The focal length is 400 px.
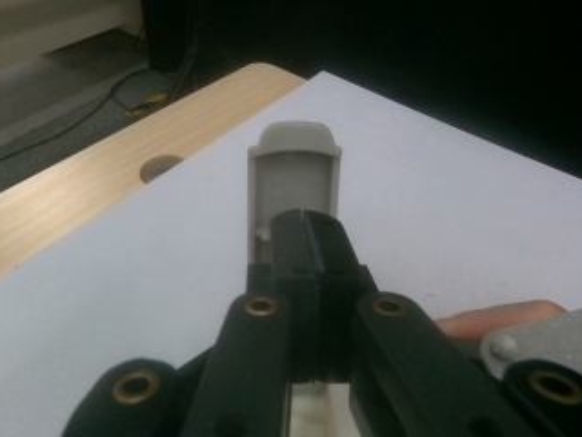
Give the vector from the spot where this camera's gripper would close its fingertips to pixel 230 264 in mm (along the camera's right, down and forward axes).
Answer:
(-47, 27, 178)

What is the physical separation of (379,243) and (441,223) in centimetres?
6.4

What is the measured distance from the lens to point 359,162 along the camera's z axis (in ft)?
1.286

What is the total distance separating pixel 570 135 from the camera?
0.573m

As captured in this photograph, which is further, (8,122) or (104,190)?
(8,122)

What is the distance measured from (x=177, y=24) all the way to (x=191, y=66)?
0.173m

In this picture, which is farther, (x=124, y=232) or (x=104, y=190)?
(x=104, y=190)

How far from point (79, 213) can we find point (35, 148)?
116.0 centimetres

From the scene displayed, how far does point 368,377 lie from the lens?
71 millimetres

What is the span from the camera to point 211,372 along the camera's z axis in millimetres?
56

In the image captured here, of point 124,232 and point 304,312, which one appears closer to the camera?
point 304,312

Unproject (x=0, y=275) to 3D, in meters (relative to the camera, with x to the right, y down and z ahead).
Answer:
(-0.202, 0.040, 0.260)

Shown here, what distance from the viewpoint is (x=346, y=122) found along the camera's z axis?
436 mm

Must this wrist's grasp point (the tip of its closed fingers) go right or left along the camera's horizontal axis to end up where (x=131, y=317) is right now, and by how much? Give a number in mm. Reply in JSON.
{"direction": "left", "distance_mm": 107}

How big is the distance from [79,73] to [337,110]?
5.009 feet

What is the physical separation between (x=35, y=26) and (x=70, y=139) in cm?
36.7

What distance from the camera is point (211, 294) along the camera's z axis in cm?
27.4

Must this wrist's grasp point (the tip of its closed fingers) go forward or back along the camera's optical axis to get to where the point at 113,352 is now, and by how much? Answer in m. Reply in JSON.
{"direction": "forward", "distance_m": 0.124}

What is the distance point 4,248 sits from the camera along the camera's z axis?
30.2 centimetres

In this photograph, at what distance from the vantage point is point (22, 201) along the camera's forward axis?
335mm

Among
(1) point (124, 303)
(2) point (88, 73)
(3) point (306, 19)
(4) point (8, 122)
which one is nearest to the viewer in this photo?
(1) point (124, 303)

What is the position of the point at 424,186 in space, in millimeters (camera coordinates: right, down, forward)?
(125, -30, 380)

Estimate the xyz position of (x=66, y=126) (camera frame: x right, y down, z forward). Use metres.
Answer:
(-0.799, -0.327, 1.347)

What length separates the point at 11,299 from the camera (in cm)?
25.0

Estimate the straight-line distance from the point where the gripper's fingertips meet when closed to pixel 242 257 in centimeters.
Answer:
19.0

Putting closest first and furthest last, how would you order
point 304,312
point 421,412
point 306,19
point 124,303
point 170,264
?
point 421,412, point 304,312, point 124,303, point 170,264, point 306,19

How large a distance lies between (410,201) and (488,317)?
0.215 m
